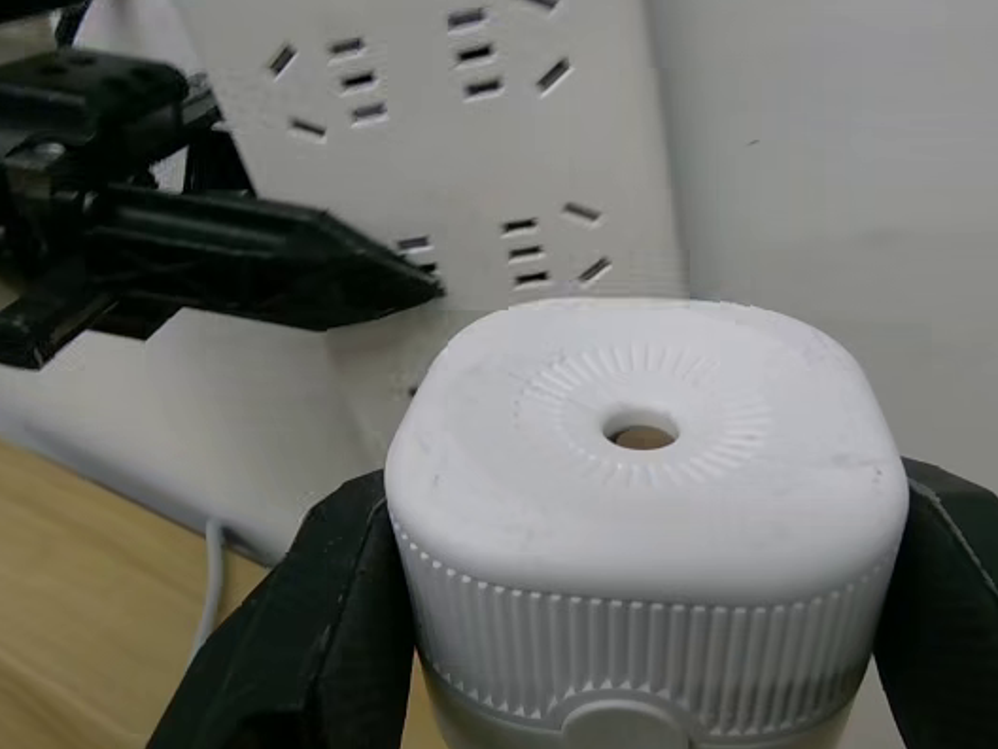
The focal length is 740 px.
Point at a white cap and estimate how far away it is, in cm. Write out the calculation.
Position in the image: (647, 619)
Endpoints: (405, 561), (893, 561)
Span in the image = 893 - 405 = 488 px
Actual span ≈ 4.9 cm
Depth = focal length · actual span / span in the image = 740 · 4.9 / 488 = 7.4 cm
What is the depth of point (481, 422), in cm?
8.4
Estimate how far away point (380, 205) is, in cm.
17.2
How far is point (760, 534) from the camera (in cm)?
6.9
